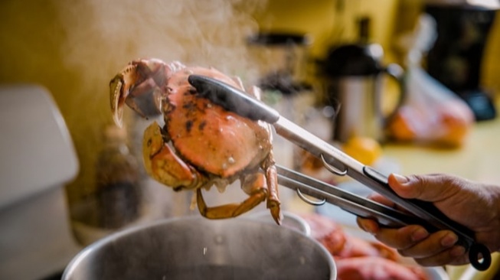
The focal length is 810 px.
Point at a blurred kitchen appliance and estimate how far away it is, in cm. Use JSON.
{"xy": [358, 87], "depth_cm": 176.9}
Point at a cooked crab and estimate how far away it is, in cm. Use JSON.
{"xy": [198, 137], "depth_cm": 76.8}
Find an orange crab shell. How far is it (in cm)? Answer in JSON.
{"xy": [212, 128], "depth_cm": 77.3}
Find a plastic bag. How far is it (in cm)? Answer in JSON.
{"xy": [429, 102], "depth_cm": 191.2}
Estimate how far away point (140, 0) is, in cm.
140.3
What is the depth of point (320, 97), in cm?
189.2
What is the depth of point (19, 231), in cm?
119.8
